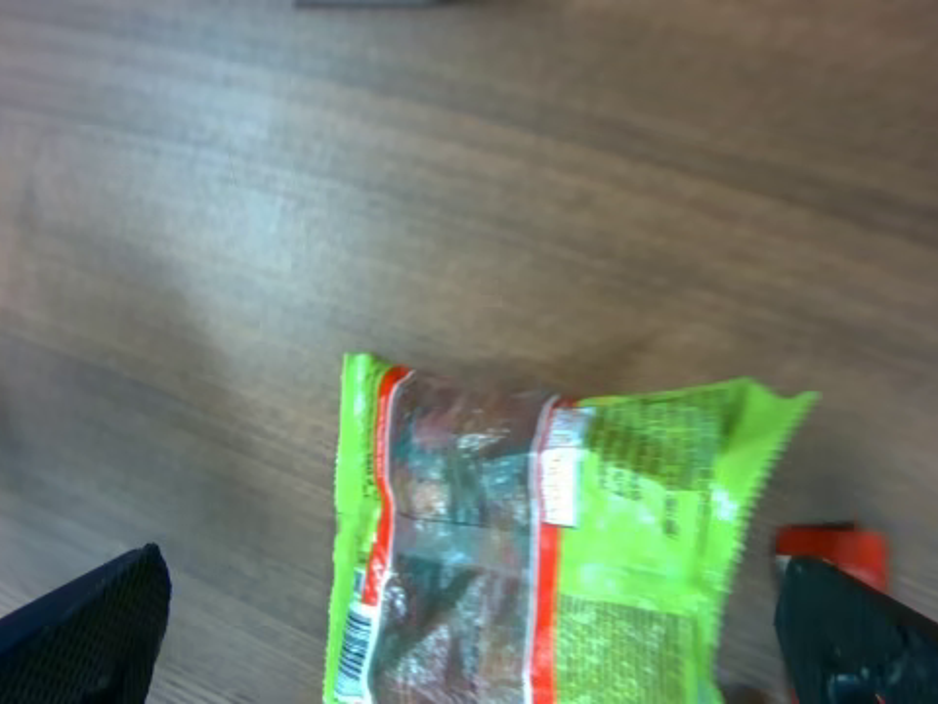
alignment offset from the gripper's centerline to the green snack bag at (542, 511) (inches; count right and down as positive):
[+0.8, +2.2]
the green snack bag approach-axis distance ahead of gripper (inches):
3.4
